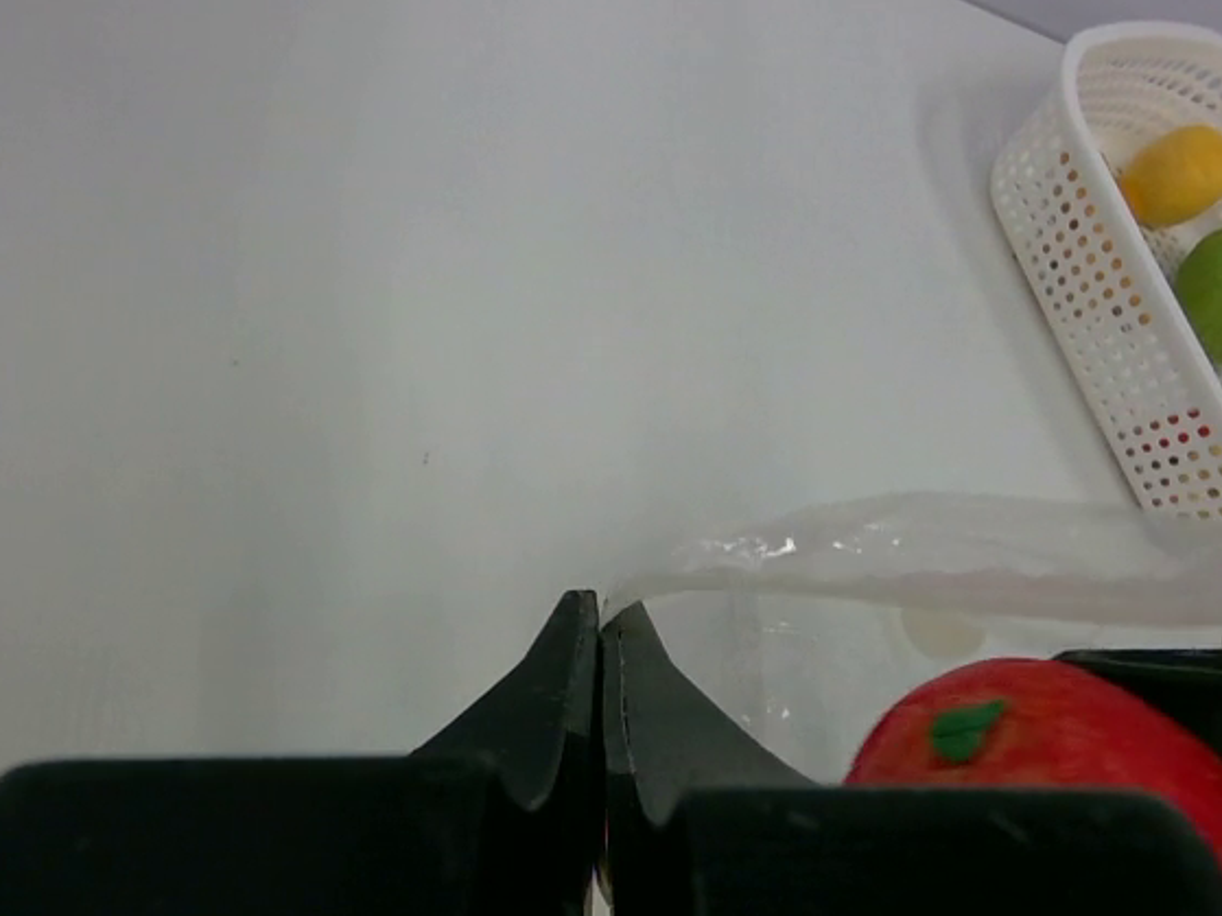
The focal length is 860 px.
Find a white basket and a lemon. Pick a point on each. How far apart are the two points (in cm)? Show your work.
White basket: at (1140, 77), depth ≈ 56.6 cm
Lemon: at (1183, 173), depth ≈ 56.9 cm
Offset across the image ≈ 7.1 cm
Depth offset = 56.9 - 56.6 = 0.3 cm
Straight-line distance = √(offset across the image² + depth offset²) = √(7.1² + 0.3²) = 7.1 cm
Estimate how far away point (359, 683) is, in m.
0.327
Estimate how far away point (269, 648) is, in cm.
31.9
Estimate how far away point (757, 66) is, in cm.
51.5
